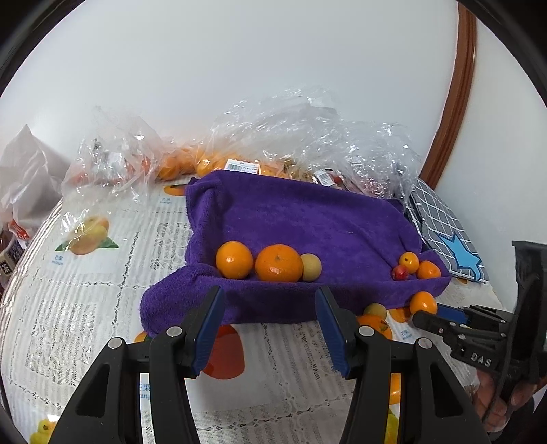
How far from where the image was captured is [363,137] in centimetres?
37.6

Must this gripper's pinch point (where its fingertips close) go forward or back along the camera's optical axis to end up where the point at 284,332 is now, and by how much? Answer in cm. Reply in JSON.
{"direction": "forward", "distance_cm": 3.1}

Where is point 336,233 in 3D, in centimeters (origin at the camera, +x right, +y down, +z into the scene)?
(9.3, -0.5, 28.9)

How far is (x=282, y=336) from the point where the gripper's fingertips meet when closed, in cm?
5.6

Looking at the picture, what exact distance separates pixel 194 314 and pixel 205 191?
0.18m

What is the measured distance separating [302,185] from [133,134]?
27.8 cm

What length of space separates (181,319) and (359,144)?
0.45 metres

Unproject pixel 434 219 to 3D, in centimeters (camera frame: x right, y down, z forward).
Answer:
(38.8, -4.2, 38.7)

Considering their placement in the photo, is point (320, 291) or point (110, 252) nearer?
point (320, 291)

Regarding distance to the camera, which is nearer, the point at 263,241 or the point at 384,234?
the point at 263,241

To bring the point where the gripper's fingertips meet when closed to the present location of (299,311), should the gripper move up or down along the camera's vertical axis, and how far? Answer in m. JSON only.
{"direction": "down", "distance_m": 0.026}

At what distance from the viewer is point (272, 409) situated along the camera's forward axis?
10.7 centimetres

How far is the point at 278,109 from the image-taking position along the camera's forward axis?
37.1 cm

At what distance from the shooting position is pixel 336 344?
75 mm

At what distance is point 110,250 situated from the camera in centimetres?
17.6

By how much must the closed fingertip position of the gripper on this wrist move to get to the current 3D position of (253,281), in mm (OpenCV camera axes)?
(-12, -2, 19)

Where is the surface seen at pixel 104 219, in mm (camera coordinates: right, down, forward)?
(-210, -22, 205)

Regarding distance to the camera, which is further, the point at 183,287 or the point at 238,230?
the point at 238,230

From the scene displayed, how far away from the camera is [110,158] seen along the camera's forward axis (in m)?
0.22

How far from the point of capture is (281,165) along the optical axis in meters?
0.38

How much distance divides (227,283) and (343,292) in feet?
0.31

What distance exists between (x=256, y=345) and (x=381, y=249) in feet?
0.76

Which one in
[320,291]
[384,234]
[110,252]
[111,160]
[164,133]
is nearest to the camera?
[320,291]

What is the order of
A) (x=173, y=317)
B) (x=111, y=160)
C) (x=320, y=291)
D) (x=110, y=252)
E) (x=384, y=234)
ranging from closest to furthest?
(x=320, y=291) → (x=173, y=317) → (x=110, y=252) → (x=111, y=160) → (x=384, y=234)

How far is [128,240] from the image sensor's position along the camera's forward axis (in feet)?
0.64

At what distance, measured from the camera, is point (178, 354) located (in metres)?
0.07

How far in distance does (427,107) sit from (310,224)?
60.2 centimetres
